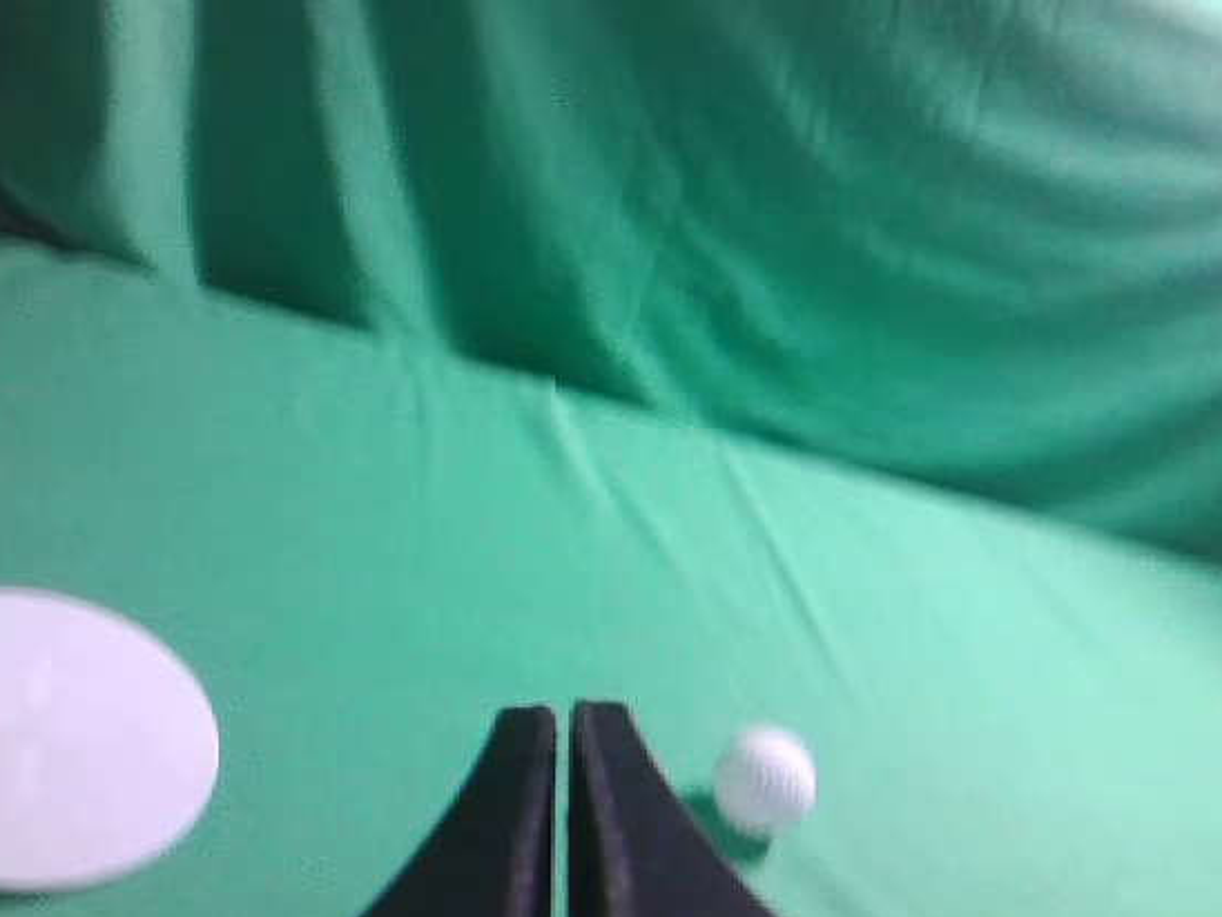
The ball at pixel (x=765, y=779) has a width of 0.04 m.
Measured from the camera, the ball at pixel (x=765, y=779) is 0.43 m away.
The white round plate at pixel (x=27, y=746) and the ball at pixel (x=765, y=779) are 0.26 m apart.
